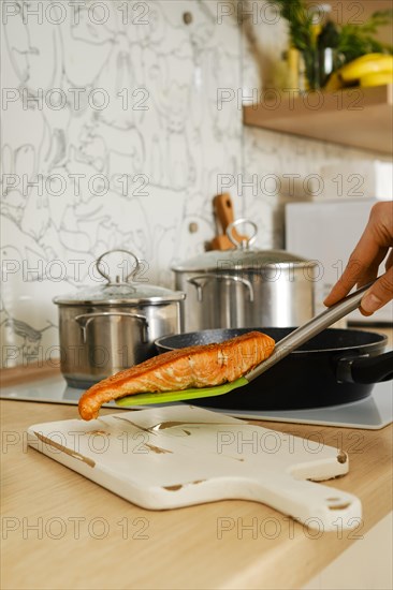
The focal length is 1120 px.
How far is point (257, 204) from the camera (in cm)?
209.6
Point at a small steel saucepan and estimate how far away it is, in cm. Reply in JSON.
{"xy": [113, 324], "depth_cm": 138.6}
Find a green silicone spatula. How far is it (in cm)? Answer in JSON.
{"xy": [264, 366], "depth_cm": 116.2}
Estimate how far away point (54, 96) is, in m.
1.60
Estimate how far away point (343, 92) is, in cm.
196.9
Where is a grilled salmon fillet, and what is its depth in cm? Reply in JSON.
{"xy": [182, 370], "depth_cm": 111.1}
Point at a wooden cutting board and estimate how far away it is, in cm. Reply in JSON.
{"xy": [202, 462], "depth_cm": 100.7}
